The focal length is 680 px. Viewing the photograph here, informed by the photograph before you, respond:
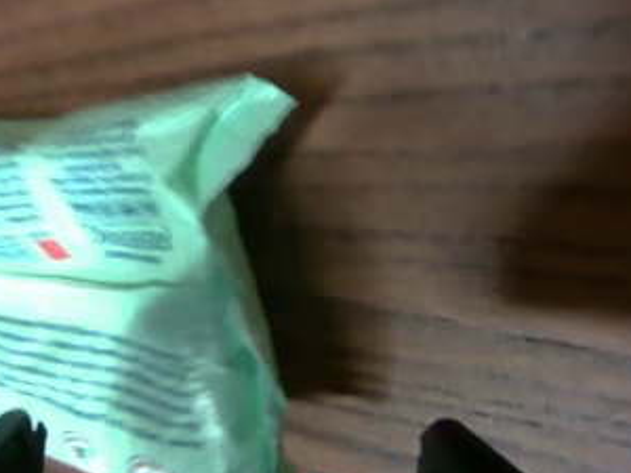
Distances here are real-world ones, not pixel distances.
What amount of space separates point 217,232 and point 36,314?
4.6 centimetres

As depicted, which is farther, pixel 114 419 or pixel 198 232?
pixel 114 419

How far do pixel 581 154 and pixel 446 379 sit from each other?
4.6cm

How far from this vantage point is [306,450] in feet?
0.470

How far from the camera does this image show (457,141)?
10.9 centimetres

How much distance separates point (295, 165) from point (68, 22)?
5.5 cm

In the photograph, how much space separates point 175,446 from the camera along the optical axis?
0.118m

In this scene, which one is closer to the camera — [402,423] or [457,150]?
[457,150]

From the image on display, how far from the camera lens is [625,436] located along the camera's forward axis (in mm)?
115

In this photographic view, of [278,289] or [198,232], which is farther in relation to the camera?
[278,289]

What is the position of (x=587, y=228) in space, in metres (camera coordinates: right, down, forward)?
(0.040, -0.001, 0.106)

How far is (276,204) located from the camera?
12.5 centimetres

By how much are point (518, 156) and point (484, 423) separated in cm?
4.8

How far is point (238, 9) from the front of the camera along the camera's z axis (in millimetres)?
115

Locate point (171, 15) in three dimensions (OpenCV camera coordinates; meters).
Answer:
(-0.026, -0.040, 0.120)

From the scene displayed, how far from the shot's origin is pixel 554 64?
9.9 centimetres

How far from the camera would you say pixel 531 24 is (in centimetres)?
9.9

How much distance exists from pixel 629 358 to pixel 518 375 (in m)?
0.017

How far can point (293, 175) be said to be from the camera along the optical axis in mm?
122

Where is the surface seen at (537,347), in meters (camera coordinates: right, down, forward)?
(0.036, 0.018, 0.116)

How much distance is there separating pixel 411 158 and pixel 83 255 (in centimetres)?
5.8
